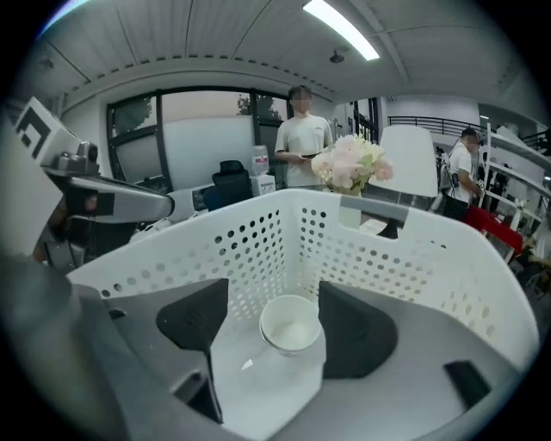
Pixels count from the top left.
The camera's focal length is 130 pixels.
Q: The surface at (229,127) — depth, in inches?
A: 78.4 in.
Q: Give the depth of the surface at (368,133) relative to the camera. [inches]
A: 166.0 in.
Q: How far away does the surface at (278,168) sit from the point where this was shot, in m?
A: 2.832 m.
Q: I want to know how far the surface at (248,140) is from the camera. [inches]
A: 88.6 in.
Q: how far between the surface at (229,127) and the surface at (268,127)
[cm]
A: 78.9 cm.
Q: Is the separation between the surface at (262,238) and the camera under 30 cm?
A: Yes.
